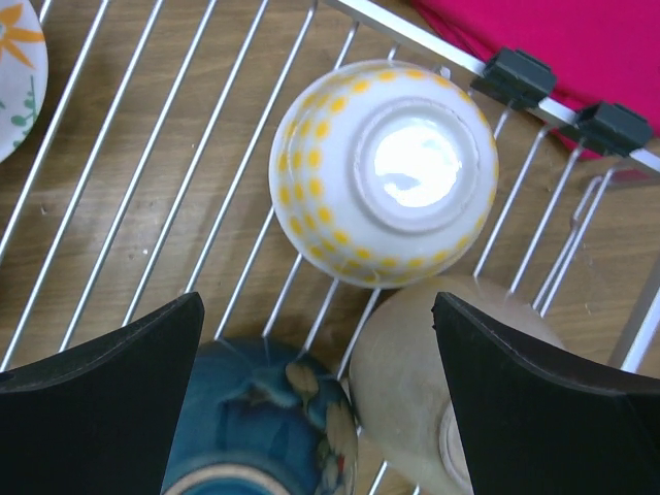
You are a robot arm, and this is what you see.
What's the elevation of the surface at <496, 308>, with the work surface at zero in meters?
0.080 m
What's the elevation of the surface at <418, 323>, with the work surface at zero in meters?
0.078 m
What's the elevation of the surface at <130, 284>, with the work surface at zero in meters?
0.000 m
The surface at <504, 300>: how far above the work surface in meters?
0.074 m
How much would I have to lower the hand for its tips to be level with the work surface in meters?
0.114 m
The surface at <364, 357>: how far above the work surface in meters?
0.062 m
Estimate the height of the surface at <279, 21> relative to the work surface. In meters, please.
0.000 m
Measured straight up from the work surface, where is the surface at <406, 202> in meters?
0.098 m
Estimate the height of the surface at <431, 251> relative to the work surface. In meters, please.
0.086 m
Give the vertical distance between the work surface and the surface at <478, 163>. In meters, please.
0.097 m
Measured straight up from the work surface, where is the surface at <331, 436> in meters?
0.089 m
